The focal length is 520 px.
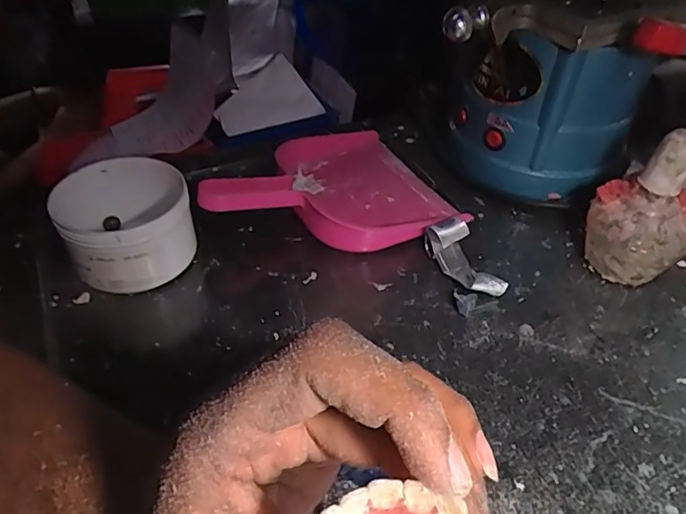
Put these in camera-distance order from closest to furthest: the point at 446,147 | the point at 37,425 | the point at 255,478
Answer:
the point at 255,478, the point at 37,425, the point at 446,147

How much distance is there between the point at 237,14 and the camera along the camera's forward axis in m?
0.875

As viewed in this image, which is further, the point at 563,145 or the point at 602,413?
the point at 563,145

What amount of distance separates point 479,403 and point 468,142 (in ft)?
0.887

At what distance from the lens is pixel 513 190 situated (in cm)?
48.7

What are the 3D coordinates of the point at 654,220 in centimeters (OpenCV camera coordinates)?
(22.7, -2.7, 37.6)

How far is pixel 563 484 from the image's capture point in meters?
0.292

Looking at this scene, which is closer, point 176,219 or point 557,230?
point 176,219

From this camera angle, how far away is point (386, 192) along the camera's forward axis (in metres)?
0.487

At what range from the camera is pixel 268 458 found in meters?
0.148

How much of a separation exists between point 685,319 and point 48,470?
414 mm

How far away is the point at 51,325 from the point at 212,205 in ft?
0.462

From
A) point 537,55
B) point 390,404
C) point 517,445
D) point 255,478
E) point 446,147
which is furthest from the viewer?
point 446,147

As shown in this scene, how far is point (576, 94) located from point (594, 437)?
0.864 feet

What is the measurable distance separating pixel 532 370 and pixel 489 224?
155 mm

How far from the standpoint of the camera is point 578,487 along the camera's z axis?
292 millimetres

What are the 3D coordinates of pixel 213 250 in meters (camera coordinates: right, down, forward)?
(-0.106, -0.006, 0.431)

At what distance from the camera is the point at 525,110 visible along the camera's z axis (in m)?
0.444

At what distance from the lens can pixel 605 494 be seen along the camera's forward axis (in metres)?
0.289

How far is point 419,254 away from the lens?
430 mm

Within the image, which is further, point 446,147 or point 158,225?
point 446,147

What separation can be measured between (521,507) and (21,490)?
24.1 centimetres

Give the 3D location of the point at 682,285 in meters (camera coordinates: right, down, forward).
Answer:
(0.272, 0.023, 0.414)
